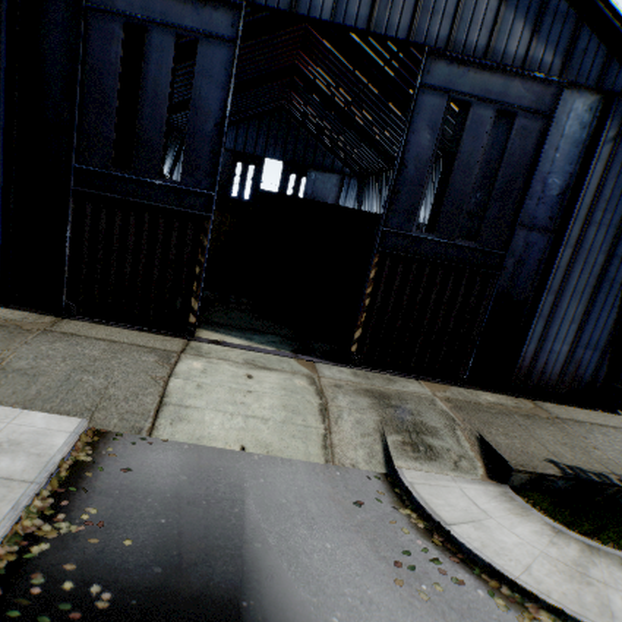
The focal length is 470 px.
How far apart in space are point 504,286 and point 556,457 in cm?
652

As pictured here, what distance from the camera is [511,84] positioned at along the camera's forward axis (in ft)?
52.5

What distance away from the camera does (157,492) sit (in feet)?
28.8

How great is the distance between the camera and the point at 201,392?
492 inches

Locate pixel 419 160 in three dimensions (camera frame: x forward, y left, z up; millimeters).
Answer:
(16173, -3459, 4818)

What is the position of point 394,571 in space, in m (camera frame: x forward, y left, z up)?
(8.23, -1.49, -4.74)

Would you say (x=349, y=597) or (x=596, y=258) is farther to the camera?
(x=596, y=258)

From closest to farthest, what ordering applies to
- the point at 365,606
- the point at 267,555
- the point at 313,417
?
the point at 365,606
the point at 267,555
the point at 313,417

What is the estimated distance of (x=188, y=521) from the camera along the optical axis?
8.17 meters

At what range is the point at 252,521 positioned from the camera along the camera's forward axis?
28.3ft

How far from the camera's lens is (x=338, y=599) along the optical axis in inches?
286

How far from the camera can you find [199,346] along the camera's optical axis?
16.0 m

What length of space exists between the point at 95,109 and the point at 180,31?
11.4 feet

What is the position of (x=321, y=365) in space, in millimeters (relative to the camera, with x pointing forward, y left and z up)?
(16907, -312, -2050)

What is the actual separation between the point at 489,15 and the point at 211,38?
8529 millimetres

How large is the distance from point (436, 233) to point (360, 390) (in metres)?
6.03

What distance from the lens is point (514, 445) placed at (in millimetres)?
13535

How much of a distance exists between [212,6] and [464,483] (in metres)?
15.2

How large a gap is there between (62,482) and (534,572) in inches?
361

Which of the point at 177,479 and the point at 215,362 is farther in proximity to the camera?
the point at 215,362

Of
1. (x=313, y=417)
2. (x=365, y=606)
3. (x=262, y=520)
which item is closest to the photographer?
(x=365, y=606)

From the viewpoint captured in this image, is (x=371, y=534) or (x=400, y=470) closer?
(x=371, y=534)

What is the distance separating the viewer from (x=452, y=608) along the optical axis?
770cm
